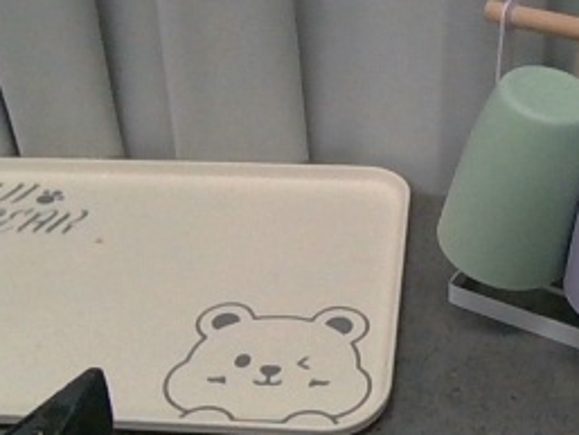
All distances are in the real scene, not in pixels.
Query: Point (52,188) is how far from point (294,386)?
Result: ~11.9 inches.
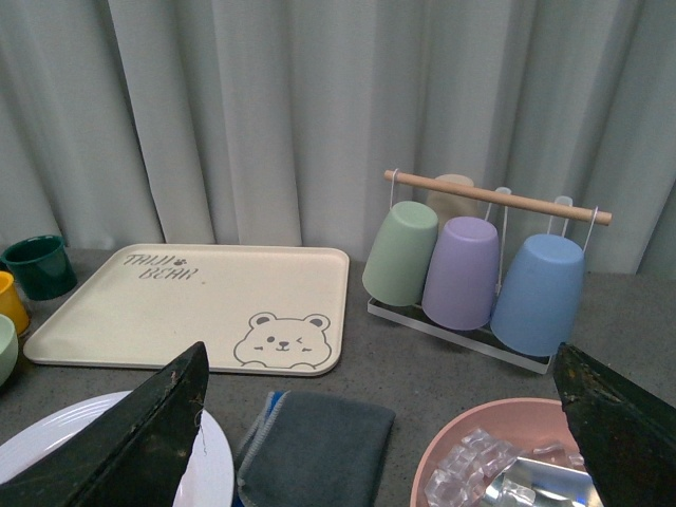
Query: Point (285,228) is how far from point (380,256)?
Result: ~9.8 inches.
